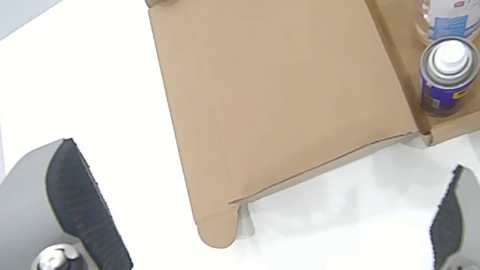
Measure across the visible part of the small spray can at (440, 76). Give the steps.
True span ≈ 4.2 cm
Endpoints: (420, 76), (477, 76)
Apparent span = 477 - 420 = 57 px
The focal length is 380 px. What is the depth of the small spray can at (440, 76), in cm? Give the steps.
Depth = focal length * true span / apparent span = 380 * 4.2 / 57 = 28.0 cm
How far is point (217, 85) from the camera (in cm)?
44.6
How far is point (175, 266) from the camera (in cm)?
45.3
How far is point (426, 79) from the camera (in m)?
0.296
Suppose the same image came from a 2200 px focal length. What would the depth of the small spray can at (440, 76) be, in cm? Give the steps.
Depth = focal length * true span / apparent span = 2200 * 4.2 / 57 = 162.1 cm
